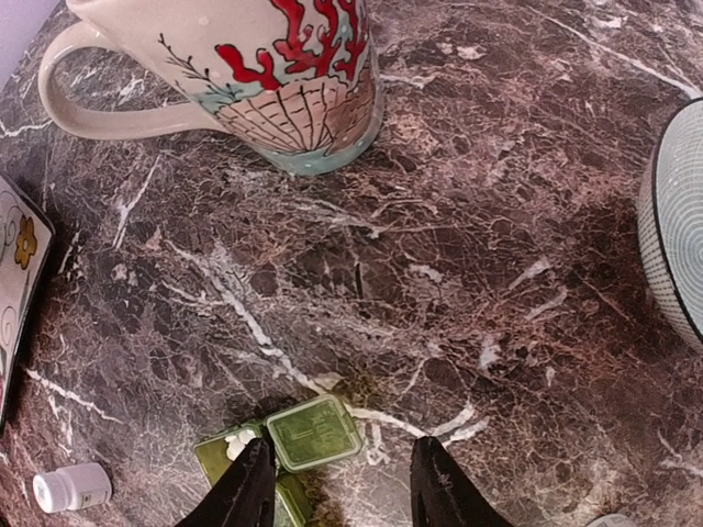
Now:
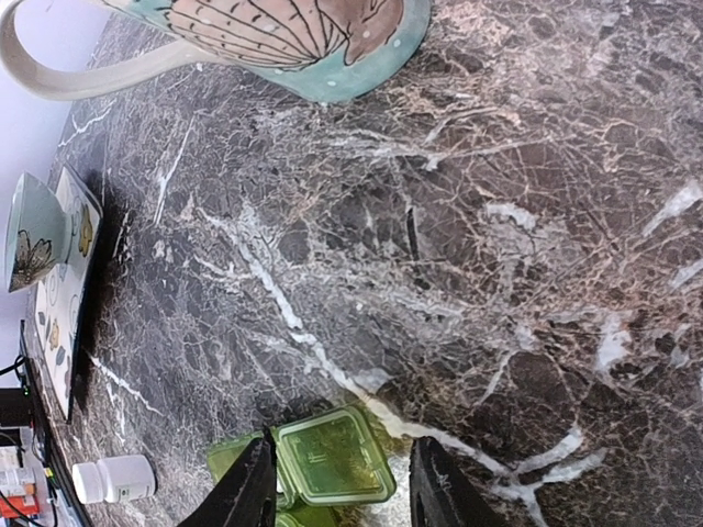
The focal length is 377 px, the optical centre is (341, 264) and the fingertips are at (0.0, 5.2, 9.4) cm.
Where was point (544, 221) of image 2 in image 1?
[447, 278]
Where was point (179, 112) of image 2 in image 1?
[142, 146]
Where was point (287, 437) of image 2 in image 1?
[273, 423]
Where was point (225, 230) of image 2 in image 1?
[197, 263]
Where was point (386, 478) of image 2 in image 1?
[357, 439]
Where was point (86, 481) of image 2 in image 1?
[52, 490]
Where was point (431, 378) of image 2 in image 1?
[371, 377]
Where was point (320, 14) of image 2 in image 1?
[323, 126]
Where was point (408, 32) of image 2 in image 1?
[368, 135]
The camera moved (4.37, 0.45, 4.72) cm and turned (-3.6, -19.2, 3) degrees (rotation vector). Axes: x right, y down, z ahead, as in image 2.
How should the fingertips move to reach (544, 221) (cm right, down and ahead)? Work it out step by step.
In image 1: (447, 278)
Lens distortion: too large to triangulate
Estimated depth ≈ 9.4 cm
Right of the camera ≈ 5.7 cm
Down from the camera ≈ -1.2 cm
From the fingertips = (right, down, depth) - fingertips = (5.7, -1.2, 9.4) - (0.0, 5.2, 9.4) = (5.7, -6.4, 0.0) cm
Would the fingertips close on that exact spot? no
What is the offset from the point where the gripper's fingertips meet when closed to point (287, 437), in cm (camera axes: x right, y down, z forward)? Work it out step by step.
In image 1: (273, 423)
Lens distortion: noticeable, but triangulation still works here
Corrected for the turn = (273, 423) rotated by (3.6, 19.2, -3) degrees = (408, 396)
Shift in x = 408 - 287 = 121 px
Pixels from centre = 408 - 341 = 67 px
Depth = (focal length * move right - pixels from centre * move ahead) / shift = (377 * 4.37 - 67 * 4.72) / 121 = (1647.49 - 316.24) / 121 = 1331.25 / 121 = 11.0 cm
Right of the camera ≈ -1.7 cm
Down from the camera ≈ 5.5 cm
From the fingertips = (right, down, depth) - fingertips = (-1.7, 5.5, 11.0) - (0.0, 5.2, 9.4) = (-1.7, 0.3, 1.6) cm
Would the fingertips close on that exact spot? maybe
